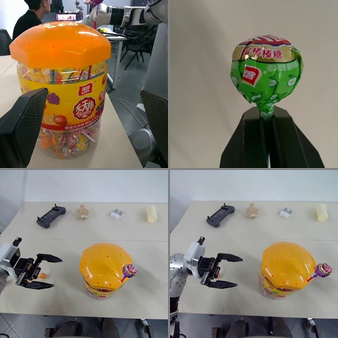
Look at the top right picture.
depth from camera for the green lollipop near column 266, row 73 0.069 m, roughly.
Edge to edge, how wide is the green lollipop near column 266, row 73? About 0.029 m.
